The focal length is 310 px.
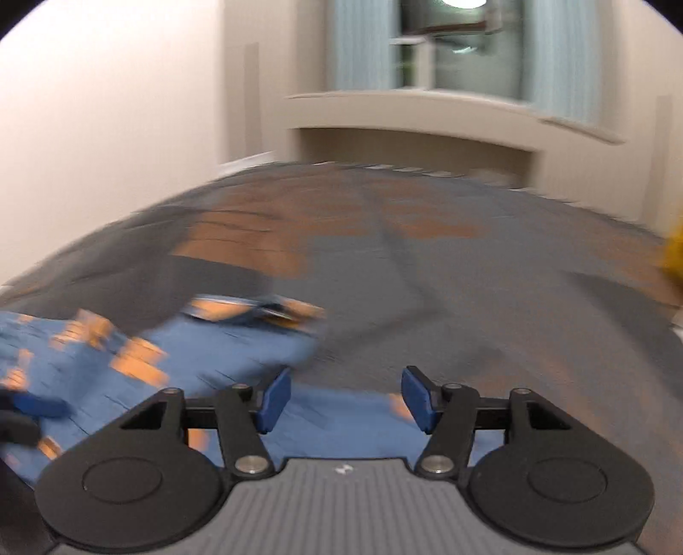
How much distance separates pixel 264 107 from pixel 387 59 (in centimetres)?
84.4

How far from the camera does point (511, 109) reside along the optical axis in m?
1.171

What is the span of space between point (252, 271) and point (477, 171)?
1.809 m

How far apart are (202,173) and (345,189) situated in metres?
1.434

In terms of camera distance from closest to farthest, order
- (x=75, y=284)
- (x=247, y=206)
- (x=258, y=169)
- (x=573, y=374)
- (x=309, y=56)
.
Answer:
1. (x=573, y=374)
2. (x=75, y=284)
3. (x=247, y=206)
4. (x=258, y=169)
5. (x=309, y=56)

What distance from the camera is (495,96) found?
1.736 metres

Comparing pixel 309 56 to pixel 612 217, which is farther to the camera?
pixel 309 56

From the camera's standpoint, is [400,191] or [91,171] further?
[91,171]

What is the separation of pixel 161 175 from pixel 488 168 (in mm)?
1953

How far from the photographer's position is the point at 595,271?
42.9 cm

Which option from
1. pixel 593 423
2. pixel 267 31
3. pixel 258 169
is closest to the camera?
pixel 593 423

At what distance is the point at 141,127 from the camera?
1259mm

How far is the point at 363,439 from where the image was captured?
0.647 ft

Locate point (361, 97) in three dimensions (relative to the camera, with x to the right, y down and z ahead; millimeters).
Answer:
(80, -1030, 1403)

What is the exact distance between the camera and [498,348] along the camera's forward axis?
0.931 ft

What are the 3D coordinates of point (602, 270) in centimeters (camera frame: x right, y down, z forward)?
(46.6, -4.8, 43.2)

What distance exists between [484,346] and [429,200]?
0.505 metres

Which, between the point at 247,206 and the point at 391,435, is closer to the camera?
the point at 391,435

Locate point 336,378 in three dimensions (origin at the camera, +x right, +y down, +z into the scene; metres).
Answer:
(-0.008, 0.067, 0.254)

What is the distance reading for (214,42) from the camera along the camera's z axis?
1.418m

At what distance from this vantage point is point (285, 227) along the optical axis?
1.787 ft

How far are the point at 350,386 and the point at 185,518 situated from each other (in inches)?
8.49

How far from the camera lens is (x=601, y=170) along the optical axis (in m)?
1.116
